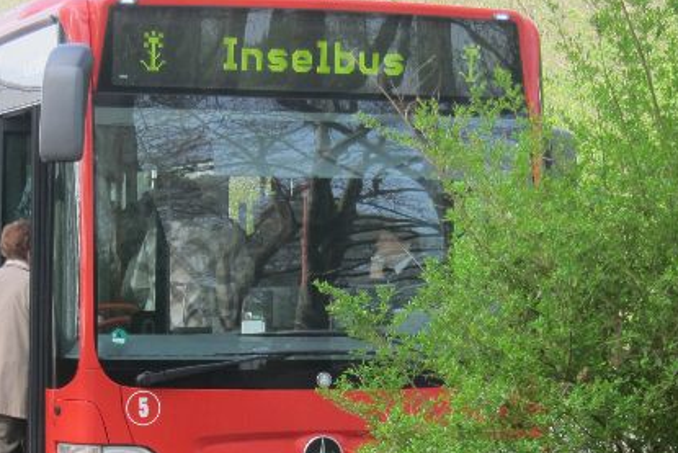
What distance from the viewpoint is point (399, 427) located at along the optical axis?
9165 millimetres

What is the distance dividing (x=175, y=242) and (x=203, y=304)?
1.09 ft

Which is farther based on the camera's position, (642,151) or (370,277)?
(370,277)

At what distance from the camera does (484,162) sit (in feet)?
29.9

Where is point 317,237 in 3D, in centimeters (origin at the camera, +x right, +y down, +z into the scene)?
(-10, 6, 1360)

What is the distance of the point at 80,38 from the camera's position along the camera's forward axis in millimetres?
13717

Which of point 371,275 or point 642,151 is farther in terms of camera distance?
point 371,275

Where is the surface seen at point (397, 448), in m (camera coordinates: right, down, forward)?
(0.19, 0.73, 9.19)

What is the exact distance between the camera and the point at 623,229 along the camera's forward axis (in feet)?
28.4

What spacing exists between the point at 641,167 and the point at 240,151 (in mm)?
5193

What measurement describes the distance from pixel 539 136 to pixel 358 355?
1.14 meters

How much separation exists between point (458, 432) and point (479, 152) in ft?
3.05

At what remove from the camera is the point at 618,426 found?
855 centimetres

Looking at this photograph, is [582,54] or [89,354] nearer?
[582,54]

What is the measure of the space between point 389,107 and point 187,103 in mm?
1070

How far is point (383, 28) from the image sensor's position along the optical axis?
14.3 m

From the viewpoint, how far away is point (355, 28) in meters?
14.3

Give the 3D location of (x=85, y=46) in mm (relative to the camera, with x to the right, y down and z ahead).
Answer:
(-1220, -866, 13420)

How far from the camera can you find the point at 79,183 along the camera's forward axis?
44.5 feet

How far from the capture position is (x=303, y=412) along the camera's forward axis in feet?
45.0

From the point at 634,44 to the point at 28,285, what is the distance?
640 centimetres
